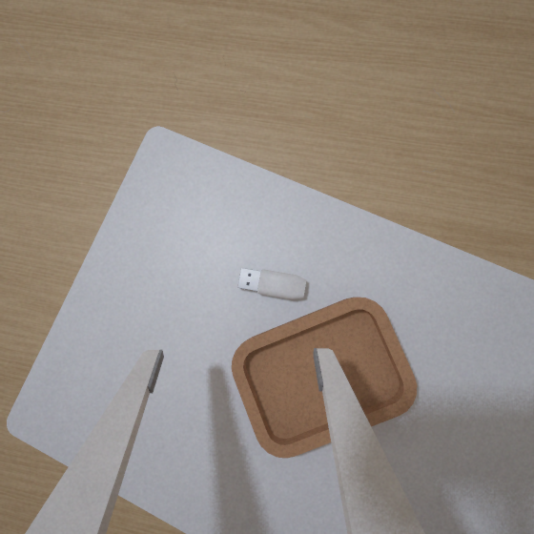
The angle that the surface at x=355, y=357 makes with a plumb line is 90°.
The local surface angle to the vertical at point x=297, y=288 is 81°.
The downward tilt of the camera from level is 82°.
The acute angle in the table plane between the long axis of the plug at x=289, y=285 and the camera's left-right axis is 10°.
